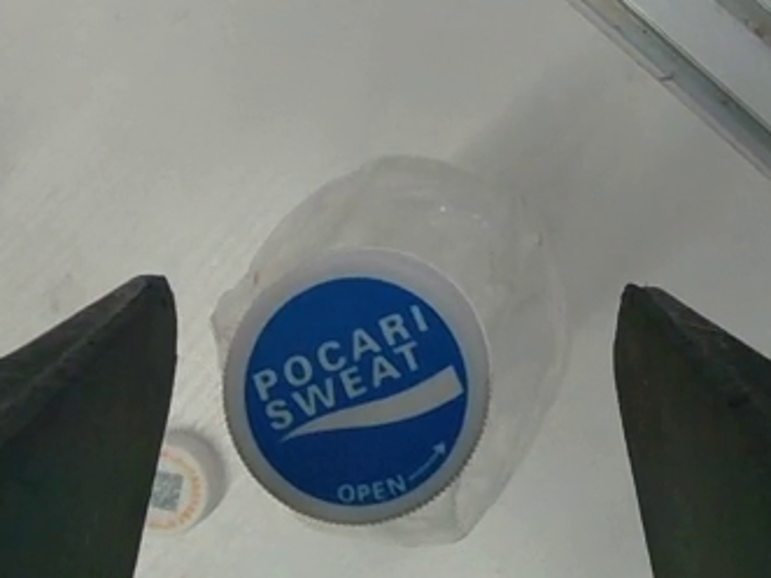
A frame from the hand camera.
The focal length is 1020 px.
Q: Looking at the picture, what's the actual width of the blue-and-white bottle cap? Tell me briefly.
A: Looks like 2.8 cm.
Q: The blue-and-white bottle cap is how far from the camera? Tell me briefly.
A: 10.8 cm or so.
